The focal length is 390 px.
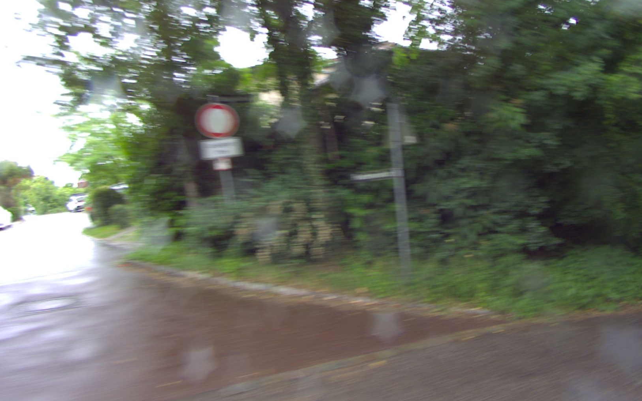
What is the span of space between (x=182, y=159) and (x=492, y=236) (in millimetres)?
6385

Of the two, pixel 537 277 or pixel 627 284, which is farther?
pixel 627 284

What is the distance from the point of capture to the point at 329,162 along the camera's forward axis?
24.7ft

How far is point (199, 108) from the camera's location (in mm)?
6665

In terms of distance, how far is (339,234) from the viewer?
284 inches

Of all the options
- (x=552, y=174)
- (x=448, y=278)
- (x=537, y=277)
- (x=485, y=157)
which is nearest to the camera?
(x=448, y=278)

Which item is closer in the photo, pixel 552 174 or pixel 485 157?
pixel 485 157

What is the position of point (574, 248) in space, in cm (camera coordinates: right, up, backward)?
(500, -91, -788)

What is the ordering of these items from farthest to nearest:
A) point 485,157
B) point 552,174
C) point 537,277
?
point 552,174 > point 485,157 > point 537,277

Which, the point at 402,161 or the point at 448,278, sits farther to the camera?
the point at 402,161

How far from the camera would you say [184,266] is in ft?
22.0

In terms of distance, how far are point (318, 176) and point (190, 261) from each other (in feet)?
8.88

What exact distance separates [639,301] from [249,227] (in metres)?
6.73

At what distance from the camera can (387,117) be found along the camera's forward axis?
600cm

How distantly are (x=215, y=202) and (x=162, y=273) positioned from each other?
2522mm

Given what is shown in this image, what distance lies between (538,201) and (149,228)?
7.89 m

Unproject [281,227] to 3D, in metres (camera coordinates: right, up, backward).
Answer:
(-0.62, -0.41, -6.11)

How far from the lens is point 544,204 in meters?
7.58

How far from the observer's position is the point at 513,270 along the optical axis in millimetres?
6260

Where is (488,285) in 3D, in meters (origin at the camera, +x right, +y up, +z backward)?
(2.53, -1.24, -5.97)

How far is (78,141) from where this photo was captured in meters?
14.6

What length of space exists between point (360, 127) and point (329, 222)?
1793 mm

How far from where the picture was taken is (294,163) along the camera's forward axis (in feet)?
23.1
